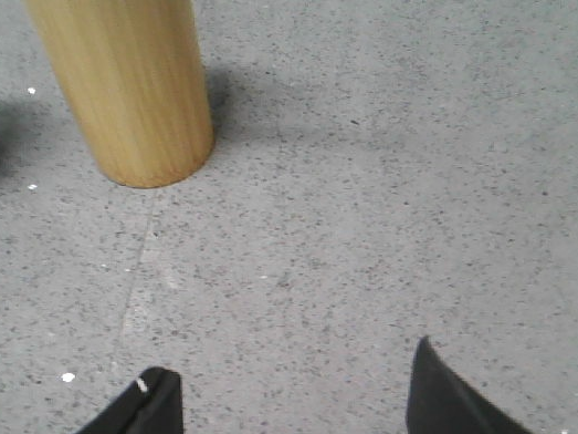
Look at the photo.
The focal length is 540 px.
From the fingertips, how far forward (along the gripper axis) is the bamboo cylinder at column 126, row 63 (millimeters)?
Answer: about 182 mm
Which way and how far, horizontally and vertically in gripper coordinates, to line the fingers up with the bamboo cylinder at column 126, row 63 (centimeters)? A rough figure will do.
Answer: 8 cm left; 6 cm up
